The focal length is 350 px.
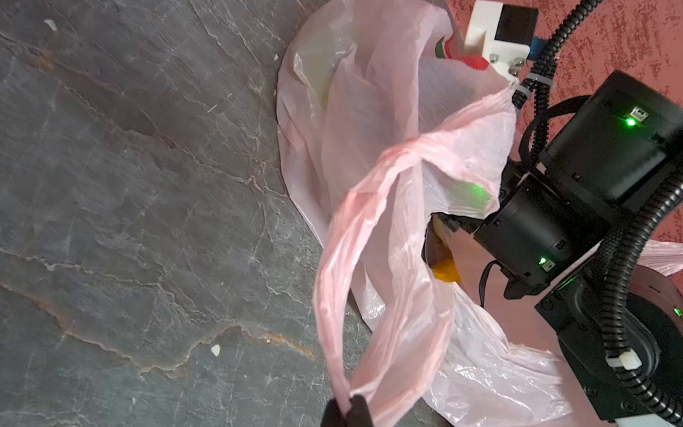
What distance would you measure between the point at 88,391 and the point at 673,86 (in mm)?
734

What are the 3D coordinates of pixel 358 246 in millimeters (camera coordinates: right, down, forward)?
(5, 9, 104)

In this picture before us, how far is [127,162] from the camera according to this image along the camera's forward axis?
0.653 ft

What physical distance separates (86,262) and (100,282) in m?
0.012

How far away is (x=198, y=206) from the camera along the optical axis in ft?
0.734

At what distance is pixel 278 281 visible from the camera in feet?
0.844

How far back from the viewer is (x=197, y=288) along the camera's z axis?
21.6 centimetres

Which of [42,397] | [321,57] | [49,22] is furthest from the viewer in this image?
[321,57]

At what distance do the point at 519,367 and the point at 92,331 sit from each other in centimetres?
24.7

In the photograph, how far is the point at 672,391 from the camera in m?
0.171

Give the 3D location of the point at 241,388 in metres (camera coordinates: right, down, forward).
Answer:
(-0.065, 0.107, 0.226)

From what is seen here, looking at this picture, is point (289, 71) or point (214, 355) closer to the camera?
point (214, 355)

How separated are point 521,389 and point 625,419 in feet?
0.177

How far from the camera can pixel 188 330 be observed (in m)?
0.209

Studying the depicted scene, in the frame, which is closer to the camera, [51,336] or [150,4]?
[51,336]

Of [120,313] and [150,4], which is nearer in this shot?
[120,313]

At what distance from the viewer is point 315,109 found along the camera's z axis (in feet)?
0.878

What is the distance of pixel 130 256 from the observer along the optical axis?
0.635 ft

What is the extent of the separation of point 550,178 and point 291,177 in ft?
0.580

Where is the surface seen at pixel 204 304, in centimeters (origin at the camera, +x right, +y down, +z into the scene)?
(-8.6, 5.3, 21.8)

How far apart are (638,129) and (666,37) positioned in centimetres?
45.4

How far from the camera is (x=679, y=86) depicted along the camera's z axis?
49.5cm

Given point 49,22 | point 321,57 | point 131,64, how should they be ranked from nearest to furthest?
point 49,22 < point 131,64 < point 321,57
